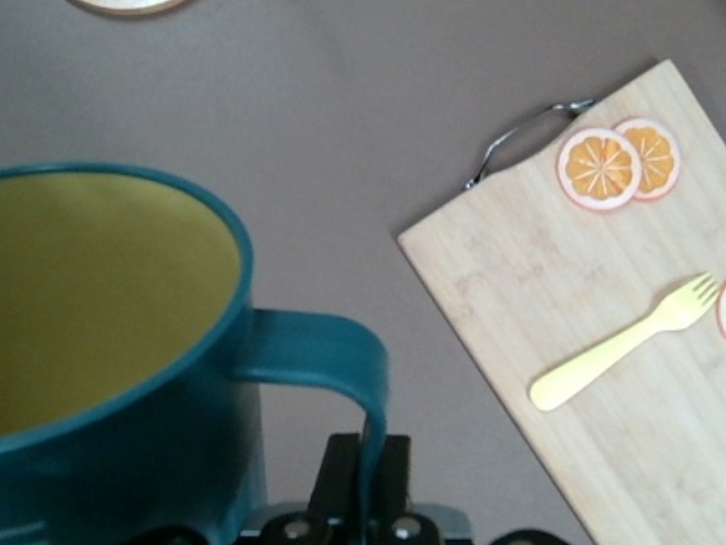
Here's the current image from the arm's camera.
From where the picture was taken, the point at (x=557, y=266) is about 18.7 inches away.
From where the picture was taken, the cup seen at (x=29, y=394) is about 6.5 inches away.
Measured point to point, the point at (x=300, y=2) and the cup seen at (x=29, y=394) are 15.0 inches apart.
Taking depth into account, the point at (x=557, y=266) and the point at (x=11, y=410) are 14.9 inches apart.
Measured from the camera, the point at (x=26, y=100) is 18.3 inches away.
